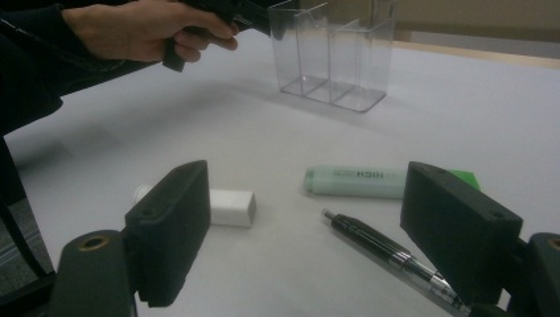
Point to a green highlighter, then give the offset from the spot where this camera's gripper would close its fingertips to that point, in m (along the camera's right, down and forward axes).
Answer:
(357, 181), offset (0.049, 0.011, 0.102)

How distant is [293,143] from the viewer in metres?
0.286

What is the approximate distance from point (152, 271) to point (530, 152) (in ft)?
0.958

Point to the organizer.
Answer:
(330,60)

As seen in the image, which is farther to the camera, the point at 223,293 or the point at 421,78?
the point at 421,78

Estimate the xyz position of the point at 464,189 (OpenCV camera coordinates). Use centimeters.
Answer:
(5.0, 0.8, 7.7)

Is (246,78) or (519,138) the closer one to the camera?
(519,138)

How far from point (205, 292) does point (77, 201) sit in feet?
0.538

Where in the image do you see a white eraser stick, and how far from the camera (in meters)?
(231, 206), 0.200 meters

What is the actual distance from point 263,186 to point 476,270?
0.602 feet

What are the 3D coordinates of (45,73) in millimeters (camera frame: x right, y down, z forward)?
(-233, -85, 283)

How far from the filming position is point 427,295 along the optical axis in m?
0.157

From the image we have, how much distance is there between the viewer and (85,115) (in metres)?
0.393

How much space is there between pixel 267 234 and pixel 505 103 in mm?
284

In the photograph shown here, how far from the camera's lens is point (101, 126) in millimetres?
365

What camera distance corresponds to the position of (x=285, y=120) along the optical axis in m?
0.323

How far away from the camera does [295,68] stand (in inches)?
13.46

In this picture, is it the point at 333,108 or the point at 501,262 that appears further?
the point at 333,108

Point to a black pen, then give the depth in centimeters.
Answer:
[383, 248], 17.3 centimeters

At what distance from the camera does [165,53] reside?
0.323 meters

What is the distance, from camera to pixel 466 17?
1.432 m
